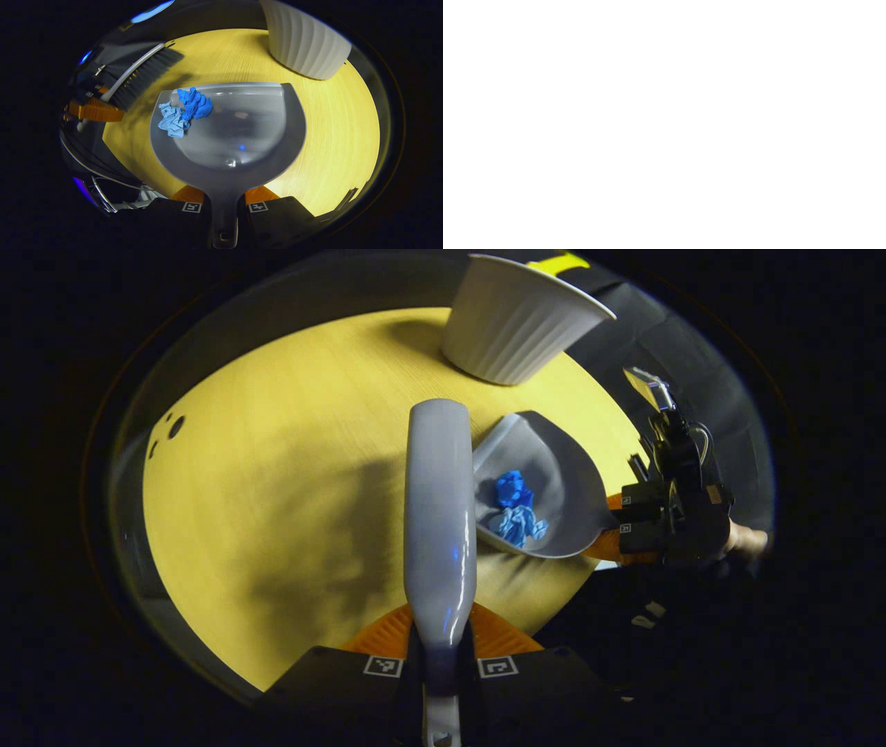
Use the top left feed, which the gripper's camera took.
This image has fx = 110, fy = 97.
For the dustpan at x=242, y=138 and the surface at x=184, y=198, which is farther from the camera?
The dustpan at x=242, y=138.
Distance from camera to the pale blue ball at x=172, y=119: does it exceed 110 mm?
Yep.
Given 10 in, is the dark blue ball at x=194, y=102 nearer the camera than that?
Yep.
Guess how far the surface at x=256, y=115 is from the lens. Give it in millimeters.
142 mm.
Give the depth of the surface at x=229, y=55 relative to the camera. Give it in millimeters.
210 mm.
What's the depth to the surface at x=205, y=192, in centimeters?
8.8 cm.
